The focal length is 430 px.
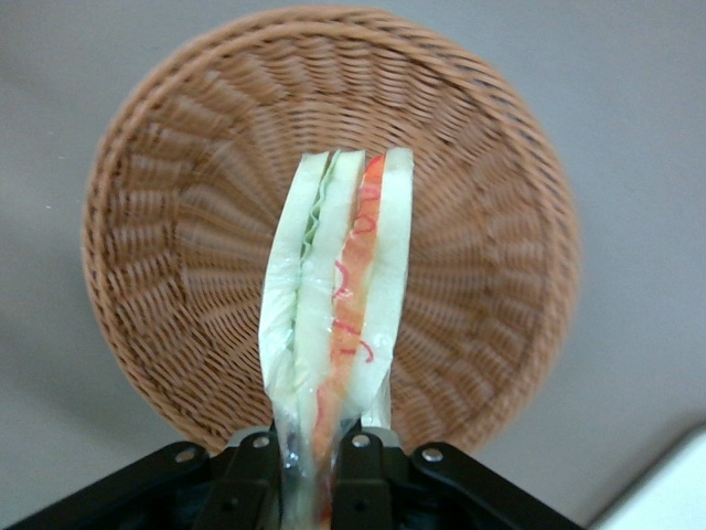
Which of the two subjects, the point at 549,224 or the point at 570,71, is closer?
the point at 549,224

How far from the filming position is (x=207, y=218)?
291mm

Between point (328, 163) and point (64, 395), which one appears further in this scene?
point (64, 395)

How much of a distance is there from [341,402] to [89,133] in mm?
275

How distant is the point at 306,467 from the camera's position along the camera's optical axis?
12.5cm

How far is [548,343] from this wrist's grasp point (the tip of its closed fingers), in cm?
14.8

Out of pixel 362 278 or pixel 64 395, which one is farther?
pixel 64 395

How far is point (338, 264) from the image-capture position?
0.151 meters

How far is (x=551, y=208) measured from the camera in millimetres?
224

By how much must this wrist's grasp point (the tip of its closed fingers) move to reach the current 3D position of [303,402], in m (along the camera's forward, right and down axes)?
(-0.032, -0.004, -0.012)

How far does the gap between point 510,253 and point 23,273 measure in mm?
355

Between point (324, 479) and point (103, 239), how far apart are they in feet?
0.690

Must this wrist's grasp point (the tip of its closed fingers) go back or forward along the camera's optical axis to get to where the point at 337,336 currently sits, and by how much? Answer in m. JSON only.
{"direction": "back", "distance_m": 0.023}

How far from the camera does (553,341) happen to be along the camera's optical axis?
0.245 metres

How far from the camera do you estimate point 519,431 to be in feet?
1.086

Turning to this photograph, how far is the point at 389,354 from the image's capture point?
0.462 feet

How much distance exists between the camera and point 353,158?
0.580 feet

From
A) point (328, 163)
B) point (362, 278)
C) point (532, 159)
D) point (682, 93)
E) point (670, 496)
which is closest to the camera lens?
point (362, 278)

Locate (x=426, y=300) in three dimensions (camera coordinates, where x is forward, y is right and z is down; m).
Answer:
(0.291, 0.048, 0.020)

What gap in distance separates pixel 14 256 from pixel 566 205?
15.06 inches

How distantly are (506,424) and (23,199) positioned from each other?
0.368m

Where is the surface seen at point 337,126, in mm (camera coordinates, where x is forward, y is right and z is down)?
(266, -12, -90)

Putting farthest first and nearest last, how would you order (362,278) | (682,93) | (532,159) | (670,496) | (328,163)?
(670,496), (682,93), (532,159), (328,163), (362,278)

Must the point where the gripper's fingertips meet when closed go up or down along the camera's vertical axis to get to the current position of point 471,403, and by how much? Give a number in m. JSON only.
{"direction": "down", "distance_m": 0.033}

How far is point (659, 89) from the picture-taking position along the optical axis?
25.8 cm

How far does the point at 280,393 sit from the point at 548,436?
0.910ft

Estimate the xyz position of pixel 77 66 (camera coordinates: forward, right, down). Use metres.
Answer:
(0.280, -0.183, -0.134)
